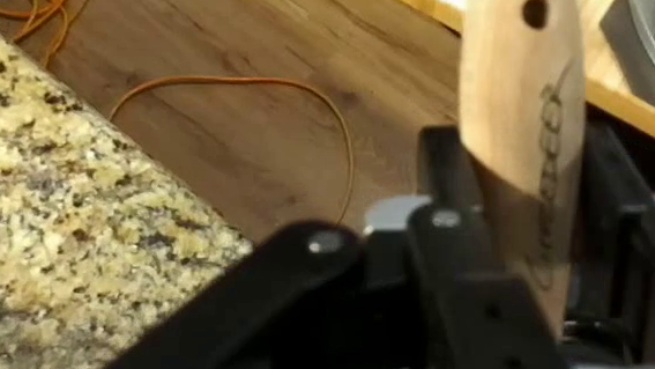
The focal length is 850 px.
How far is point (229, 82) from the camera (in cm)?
152.5
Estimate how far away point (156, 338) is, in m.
0.099
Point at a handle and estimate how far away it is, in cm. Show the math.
Location: (520, 37)
Opposite edges: (458, 112), (585, 118)
Size in pixels = sqrt((585 - 458)^2 + (118 - 112)^2) = 127 px
Actual size ≈ 2.3 cm
Depth = focal length * actual size / size in pixels = 850 * 2.3 / 127 = 15.4 cm
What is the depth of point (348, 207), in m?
1.395
